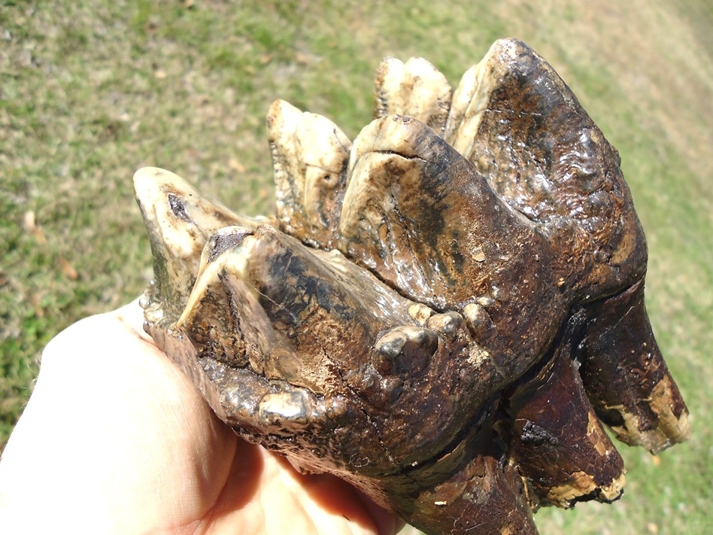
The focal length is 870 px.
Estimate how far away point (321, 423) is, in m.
0.216
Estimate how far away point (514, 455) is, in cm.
26.1
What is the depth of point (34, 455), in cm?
24.1
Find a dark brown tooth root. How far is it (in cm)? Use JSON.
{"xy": [562, 435], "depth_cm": 25.5}
